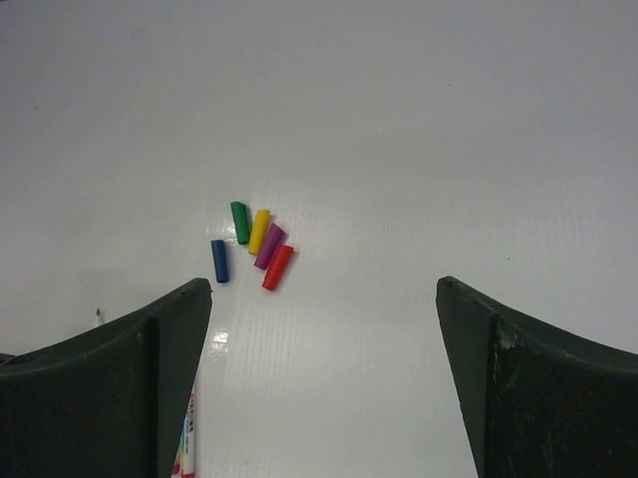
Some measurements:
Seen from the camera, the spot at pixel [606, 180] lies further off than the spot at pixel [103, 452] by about 20.5 cm.
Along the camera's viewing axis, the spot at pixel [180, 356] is 11.9 cm out.
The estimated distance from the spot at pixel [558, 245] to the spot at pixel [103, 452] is 29.8 cm.
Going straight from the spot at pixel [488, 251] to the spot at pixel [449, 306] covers 18.0 cm.
